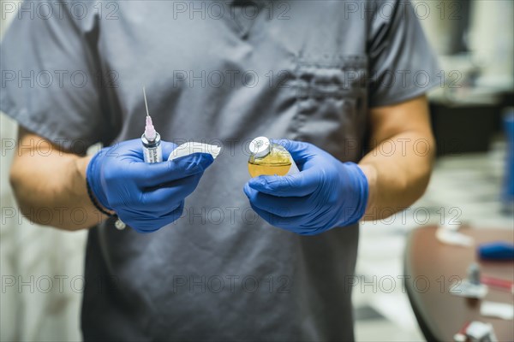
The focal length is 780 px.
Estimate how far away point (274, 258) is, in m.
0.778
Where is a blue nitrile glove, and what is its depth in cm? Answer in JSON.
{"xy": [144, 183], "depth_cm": 67.6}
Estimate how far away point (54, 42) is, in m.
0.771
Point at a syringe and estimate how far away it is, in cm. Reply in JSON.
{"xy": [148, 150], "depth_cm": 67.7}
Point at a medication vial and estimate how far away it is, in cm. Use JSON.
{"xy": [270, 159], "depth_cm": 69.8}
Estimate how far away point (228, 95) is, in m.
0.777
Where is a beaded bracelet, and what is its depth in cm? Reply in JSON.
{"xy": [96, 203], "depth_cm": 73.2}
